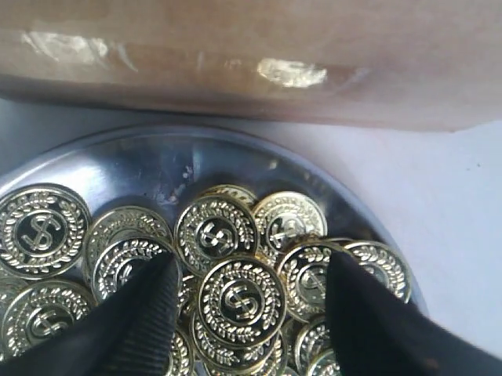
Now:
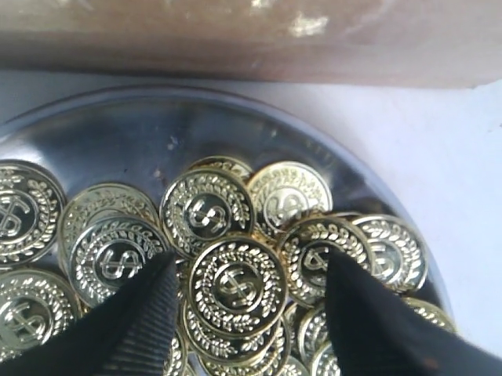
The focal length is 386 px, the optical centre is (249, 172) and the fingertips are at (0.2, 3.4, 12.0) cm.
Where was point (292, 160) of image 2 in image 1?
[292, 190]
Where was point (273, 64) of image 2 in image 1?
[277, 109]
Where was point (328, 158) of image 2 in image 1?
[323, 189]
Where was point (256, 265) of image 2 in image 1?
[258, 282]
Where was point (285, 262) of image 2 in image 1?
[284, 281]
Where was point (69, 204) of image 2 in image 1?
[94, 223]
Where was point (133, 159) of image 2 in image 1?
[152, 185]
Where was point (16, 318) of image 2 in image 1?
[43, 324]
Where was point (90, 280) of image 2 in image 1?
[110, 292]
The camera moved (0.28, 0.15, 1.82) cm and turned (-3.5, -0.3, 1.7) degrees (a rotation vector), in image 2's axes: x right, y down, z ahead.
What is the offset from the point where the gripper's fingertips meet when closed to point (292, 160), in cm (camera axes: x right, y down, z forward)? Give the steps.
Same point in image 1: (292, 190)
Lens distortion: small
With the camera's turn undone = (292, 190) rotated by (3.5, 0.3, -1.7) degrees = (294, 165)
Shift in y = 165 - 160 = 5 px, too small to triangulate
Depth by eye ≈ 13.2 cm
Right of the camera = (x - centre x) * depth / focal length = (292 - 249) * 13.2 / 386 = 1.5 cm
Down from the camera = (y - centre y) * depth / focal length = (160 - 172) * 13.2 / 386 = -0.4 cm
Offset = (right, down, depth) - fingertips = (1.5, -0.4, 13.2) - (0.2, 3.4, 12.0) = (1.3, -3.8, 1.2) cm
If I closed now, would that point be between the fingertips? no
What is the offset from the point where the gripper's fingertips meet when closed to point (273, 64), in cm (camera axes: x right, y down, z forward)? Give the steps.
Same point in image 1: (277, 109)
Lens distortion: small
With the camera's turn undone = (277, 109) rotated by (3.5, 0.3, -1.7) degrees = (277, 84)
Shift in y = 84 - 64 = 20 px
Pixels from centre = 84 - 172 = -88 px
Depth = (focal length * move down - pixels from centre * move ahead) / shift = (386 * 0.15 - (-88) * 1.82) / 20 = (57.9 - (-160.16)) / 20 = 218.06 / 20 = 10.9 cm
Right of the camera = (x - centre x) * depth / focal length = (273 - 249) * 10.9 / 386 = 0.7 cm
Down from the camera = (y - centre y) * depth / focal length = (64 - 172) * 10.9 / 386 = -3.0 cm
Offset = (right, down, depth) - fingertips = (0.7, -3.0, 10.9) - (0.2, 3.4, 12.0) = (0.5, -6.4, -1.1) cm
If I closed now, would that point be between the fingertips? no
